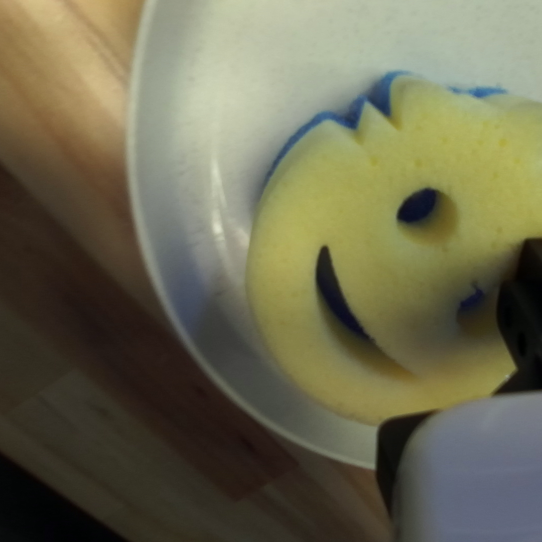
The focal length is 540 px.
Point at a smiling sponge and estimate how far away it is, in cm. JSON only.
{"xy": [368, 180], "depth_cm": 14.8}
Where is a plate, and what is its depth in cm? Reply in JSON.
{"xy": [187, 132], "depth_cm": 16.0}
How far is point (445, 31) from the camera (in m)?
0.163
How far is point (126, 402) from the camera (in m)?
0.206
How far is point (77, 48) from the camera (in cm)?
15.0
